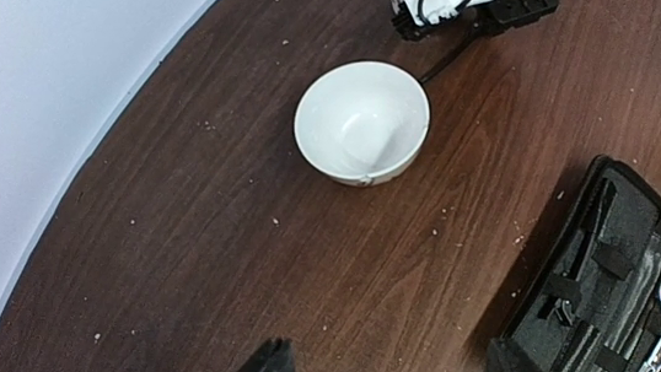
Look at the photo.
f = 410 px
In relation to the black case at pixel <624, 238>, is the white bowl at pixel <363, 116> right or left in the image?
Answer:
Left
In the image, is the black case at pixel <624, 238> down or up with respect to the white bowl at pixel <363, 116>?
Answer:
Down
